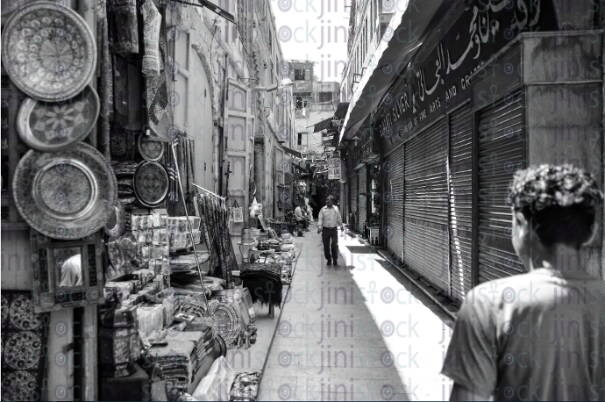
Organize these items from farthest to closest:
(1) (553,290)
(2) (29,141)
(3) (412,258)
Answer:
(3) (412,258), (2) (29,141), (1) (553,290)

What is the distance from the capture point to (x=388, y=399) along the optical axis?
4.05 metres

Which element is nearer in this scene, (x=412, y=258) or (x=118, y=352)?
(x=118, y=352)

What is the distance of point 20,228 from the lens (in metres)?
3.02

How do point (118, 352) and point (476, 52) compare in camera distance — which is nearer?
point (118, 352)

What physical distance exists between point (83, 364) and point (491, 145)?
4.73 m

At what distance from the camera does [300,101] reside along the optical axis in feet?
179

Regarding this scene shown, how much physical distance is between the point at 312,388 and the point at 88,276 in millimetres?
2204

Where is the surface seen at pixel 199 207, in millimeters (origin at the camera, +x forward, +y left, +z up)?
(6629, 1438, -92)

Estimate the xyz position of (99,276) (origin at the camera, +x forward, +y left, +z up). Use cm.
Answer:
(328, 140, -52)

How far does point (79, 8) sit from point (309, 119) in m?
48.9

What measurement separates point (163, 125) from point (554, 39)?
383 centimetres

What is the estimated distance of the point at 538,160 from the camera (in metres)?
4.33

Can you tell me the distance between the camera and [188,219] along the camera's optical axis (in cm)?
571

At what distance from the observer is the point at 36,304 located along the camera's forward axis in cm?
304

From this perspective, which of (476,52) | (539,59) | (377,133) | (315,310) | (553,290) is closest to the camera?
(553,290)

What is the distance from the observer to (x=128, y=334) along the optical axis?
3.32 m

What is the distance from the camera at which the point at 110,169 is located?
3.33m

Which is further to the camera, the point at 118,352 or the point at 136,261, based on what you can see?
the point at 136,261

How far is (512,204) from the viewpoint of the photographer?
1.67 meters

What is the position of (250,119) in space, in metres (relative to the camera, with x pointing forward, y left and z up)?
(11.70, 1.28, 2.00)

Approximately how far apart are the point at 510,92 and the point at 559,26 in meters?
0.84

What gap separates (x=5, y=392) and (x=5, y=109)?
179 cm
